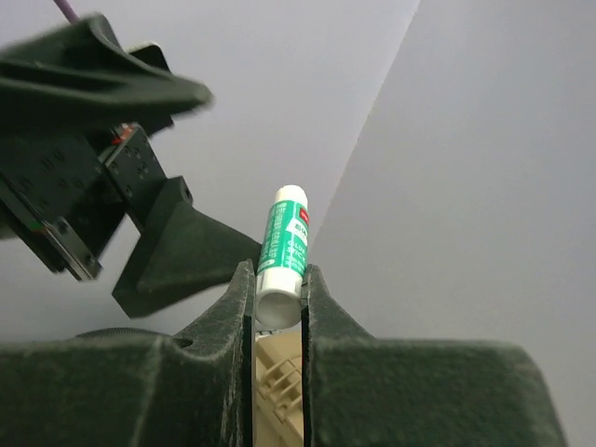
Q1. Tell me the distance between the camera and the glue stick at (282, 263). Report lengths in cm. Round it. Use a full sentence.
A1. In camera coordinates, the glue stick at (282, 263) has a depth of 13 centimeters.

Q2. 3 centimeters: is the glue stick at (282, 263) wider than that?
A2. Nope.

